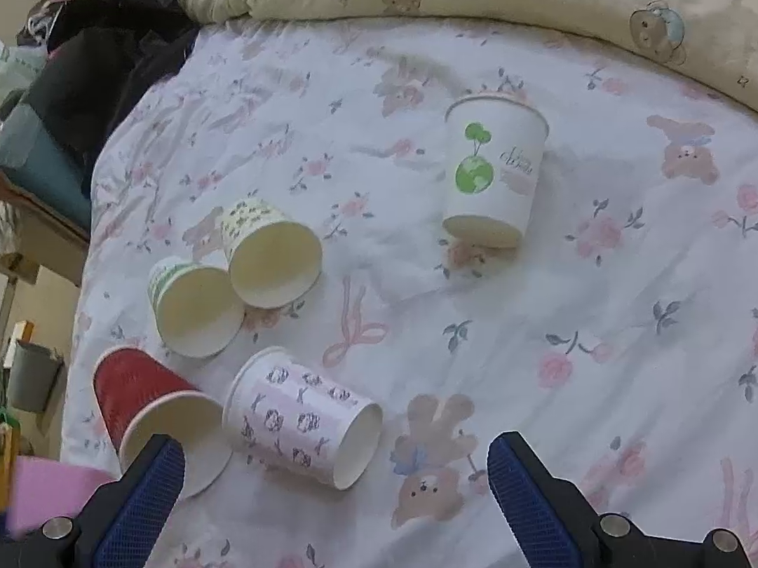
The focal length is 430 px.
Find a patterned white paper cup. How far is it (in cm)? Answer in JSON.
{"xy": [303, 416], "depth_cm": 21.8}
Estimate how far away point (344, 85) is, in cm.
41.8
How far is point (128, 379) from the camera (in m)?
0.28
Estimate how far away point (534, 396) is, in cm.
21.3
